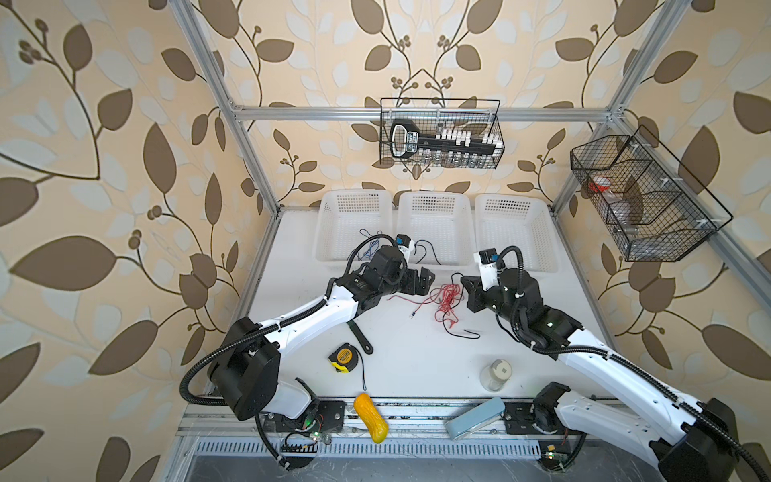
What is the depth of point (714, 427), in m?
0.388
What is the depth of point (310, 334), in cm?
50.1
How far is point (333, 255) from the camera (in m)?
1.076
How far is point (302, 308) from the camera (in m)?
0.511
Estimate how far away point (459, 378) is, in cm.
81.9
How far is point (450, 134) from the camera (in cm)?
83.1
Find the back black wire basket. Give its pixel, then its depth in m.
(414, 131), 0.832 m
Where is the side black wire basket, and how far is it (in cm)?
(655, 211), 73.6 cm
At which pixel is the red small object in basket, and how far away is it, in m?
(602, 188), 0.822 m
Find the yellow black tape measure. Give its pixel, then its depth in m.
(346, 357), 0.819 m
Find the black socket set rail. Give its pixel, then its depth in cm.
(406, 140), 85.5 cm
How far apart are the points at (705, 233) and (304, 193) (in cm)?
118.2
